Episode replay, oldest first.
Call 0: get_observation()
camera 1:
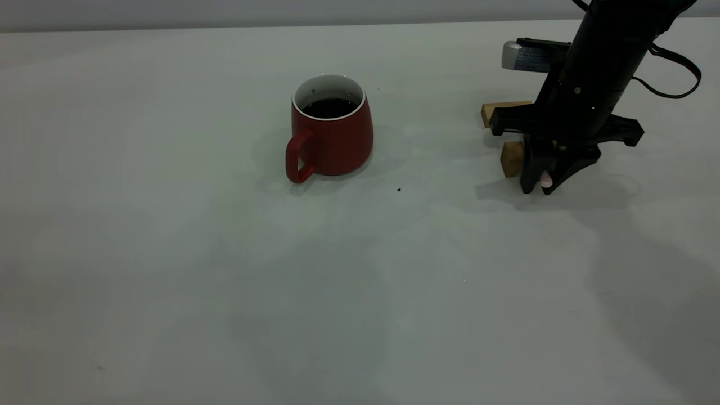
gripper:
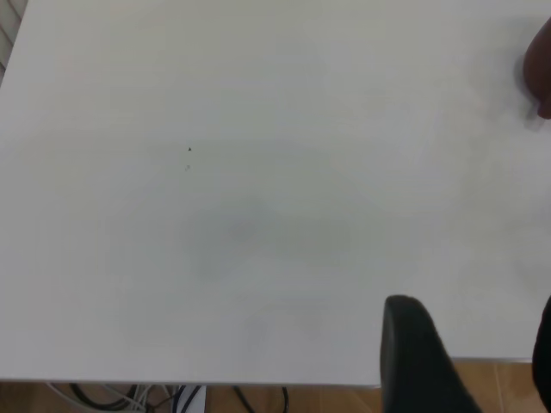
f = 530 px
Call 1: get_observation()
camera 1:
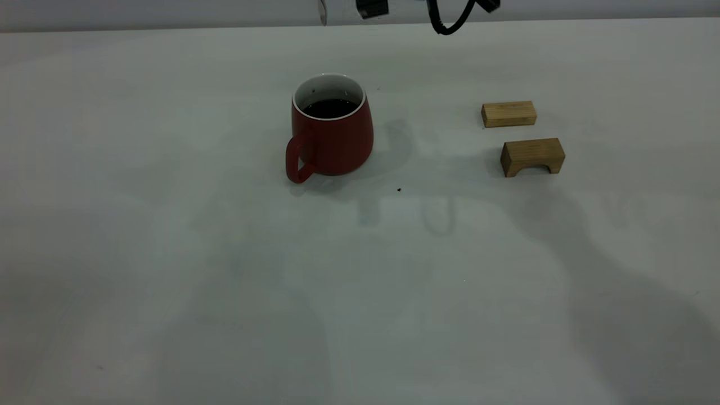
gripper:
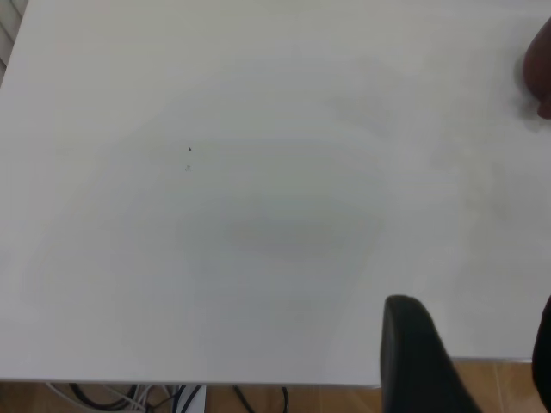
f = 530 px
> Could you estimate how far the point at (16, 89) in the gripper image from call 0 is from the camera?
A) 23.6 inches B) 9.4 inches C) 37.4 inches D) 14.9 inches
A) 23.6 inches
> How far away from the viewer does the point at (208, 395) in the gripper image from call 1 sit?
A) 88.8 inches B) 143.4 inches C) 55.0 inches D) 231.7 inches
C) 55.0 inches
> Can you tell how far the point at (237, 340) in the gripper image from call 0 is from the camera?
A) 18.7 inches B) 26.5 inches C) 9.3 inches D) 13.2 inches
A) 18.7 inches
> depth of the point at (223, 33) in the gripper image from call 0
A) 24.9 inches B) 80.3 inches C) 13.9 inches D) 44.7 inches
A) 24.9 inches
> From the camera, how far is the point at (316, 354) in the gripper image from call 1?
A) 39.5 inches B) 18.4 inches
B) 18.4 inches
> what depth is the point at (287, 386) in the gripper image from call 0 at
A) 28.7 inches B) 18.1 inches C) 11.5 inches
B) 18.1 inches
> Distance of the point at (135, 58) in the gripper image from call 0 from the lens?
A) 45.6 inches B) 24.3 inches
B) 24.3 inches
